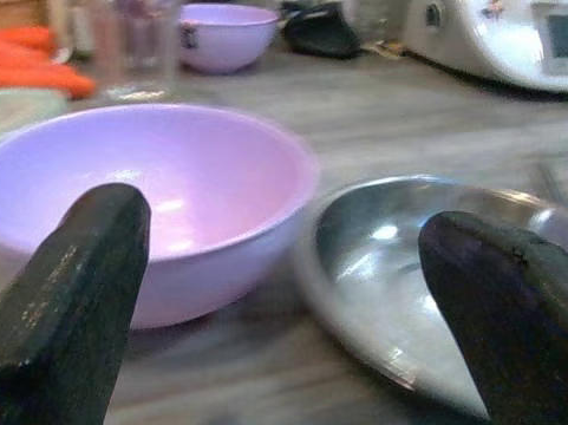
the depth at the steel plate near [380, 283]?
(a) 124 mm
(b) 69 mm
(c) 405 mm
(d) 224 mm
(d) 224 mm
the depth at the point at [498, 312]?
(a) 43 mm
(b) 272 mm
(c) 147 mm
(d) 79 mm
(d) 79 mm
the depth at the point at [530, 32]?
(a) 515 mm
(b) 982 mm
(a) 515 mm
the depth at the point at [58, 267]?
(a) 67 mm
(b) 137 mm
(a) 67 mm
the depth at the point at [254, 366]?
(a) 192 mm
(b) 49 mm
(c) 25 mm
(d) 97 mm
(a) 192 mm
the depth at the point at [147, 28]?
(a) 751 mm
(b) 346 mm
(c) 1631 mm
(b) 346 mm
how far past the point at [498, 292] is the point at [258, 239], depth-wise
(a) 55 mm
(b) 85 mm
(c) 131 mm
(d) 203 mm
(b) 85 mm
I need the actual distance from the point at [498, 312] to the point at [147, 28], not the on-screen one.
(a) 80 mm
(b) 690 mm
(c) 164 mm
(d) 336 mm
(d) 336 mm
